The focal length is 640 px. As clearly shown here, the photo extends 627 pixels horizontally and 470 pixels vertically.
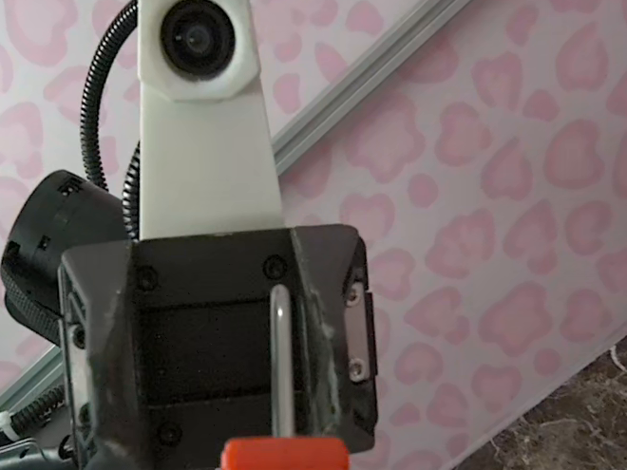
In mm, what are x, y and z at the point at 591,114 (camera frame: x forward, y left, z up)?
(724, -301, 119)

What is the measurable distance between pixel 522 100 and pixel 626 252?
217 mm

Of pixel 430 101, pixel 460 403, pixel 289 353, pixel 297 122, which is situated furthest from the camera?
pixel 460 403

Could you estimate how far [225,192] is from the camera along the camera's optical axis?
207mm

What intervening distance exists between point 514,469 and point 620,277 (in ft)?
0.85

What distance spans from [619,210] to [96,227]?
2.141ft

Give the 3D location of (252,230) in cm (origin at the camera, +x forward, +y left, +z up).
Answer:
(20.7, 2.0, 0.0)

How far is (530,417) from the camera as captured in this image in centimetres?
71.2

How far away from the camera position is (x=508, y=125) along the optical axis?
719 mm

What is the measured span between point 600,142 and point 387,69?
264 millimetres

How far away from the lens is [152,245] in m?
0.20

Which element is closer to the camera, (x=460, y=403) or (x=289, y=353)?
(x=289, y=353)

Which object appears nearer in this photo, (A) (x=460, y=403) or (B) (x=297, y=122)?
(B) (x=297, y=122)

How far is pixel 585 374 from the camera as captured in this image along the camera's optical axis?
0.70 m

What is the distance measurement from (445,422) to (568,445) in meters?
0.18

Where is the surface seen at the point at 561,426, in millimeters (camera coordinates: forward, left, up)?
(671, -260, -192)

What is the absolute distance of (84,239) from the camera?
27.2 cm

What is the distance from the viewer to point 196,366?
0.20m

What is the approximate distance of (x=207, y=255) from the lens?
0.20 m

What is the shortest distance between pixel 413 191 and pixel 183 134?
1.785ft

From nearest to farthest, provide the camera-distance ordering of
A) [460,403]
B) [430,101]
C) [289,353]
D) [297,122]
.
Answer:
[289,353] < [297,122] < [430,101] < [460,403]

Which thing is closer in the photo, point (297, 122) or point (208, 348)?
point (208, 348)

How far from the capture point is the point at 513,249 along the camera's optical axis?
75.5 cm
